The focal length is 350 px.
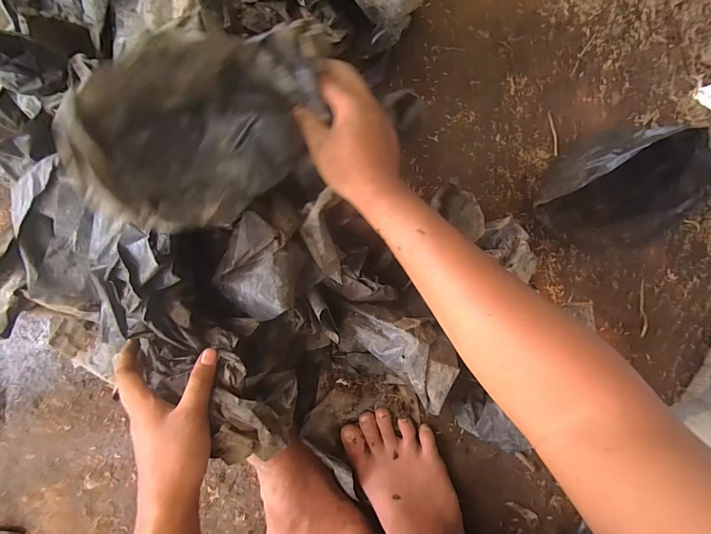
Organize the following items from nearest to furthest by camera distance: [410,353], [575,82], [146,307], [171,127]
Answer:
[171,127]
[146,307]
[410,353]
[575,82]

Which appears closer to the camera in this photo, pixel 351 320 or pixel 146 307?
pixel 146 307

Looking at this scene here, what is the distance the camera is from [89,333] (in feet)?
1.587

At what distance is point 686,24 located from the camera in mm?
618

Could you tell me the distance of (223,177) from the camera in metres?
0.315

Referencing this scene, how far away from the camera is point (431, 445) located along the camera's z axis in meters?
0.431

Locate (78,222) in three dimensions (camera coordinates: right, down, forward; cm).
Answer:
(-31.7, -5.1, 40.2)

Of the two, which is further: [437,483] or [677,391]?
[677,391]

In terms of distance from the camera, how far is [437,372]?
379 millimetres

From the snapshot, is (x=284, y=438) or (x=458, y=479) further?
(x=458, y=479)

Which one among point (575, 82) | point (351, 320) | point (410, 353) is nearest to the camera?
point (410, 353)

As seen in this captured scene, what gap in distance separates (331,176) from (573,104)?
0.491m

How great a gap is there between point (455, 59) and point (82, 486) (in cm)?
80.9

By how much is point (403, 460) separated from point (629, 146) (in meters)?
0.468

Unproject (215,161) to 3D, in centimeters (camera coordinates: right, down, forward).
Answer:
(-13.1, -9.9, 32.9)

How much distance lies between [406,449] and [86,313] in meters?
0.432

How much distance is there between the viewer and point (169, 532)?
26.6cm

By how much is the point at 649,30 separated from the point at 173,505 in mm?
942

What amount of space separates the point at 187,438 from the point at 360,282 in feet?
0.730

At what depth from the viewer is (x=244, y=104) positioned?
1.124 feet

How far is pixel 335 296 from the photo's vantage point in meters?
0.415

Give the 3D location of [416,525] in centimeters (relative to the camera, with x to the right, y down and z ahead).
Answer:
(6.9, 29.2, 39.7)

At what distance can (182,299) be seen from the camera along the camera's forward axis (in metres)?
0.354
